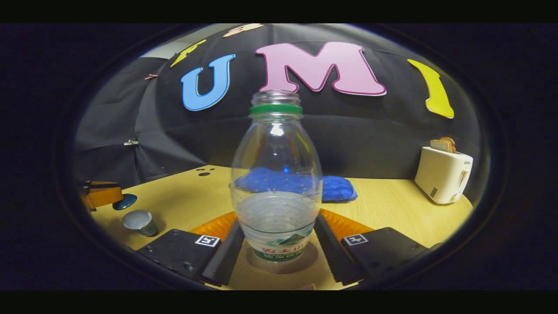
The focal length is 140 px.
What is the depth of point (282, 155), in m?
0.087
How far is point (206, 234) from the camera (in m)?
0.090
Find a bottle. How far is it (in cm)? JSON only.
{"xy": [276, 182], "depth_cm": 8.8}
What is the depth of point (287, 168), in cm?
8.7
